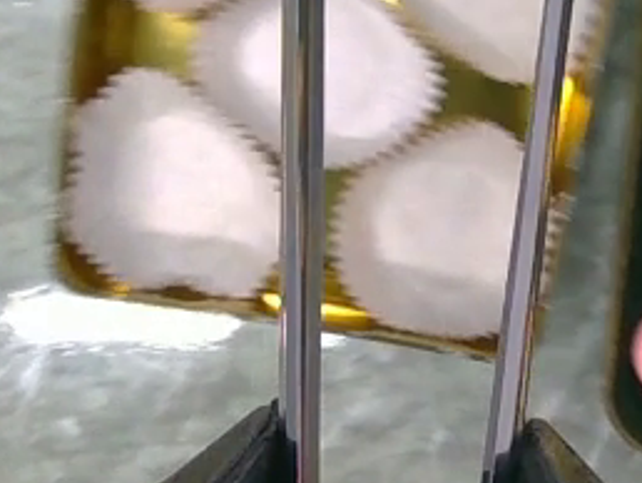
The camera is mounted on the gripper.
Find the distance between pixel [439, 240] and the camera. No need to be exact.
That's 374 millimeters.
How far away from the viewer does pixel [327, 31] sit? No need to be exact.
The camera is 344 millimeters from pixel [327, 31].
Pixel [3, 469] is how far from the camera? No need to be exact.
I'd say 413 millimeters.
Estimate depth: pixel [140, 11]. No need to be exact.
Around 347 millimeters.
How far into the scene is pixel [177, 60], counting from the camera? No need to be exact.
Looks like 350 millimeters.
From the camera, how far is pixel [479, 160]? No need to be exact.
About 360 millimeters from the camera.
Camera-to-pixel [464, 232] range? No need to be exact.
373 millimeters from the camera.
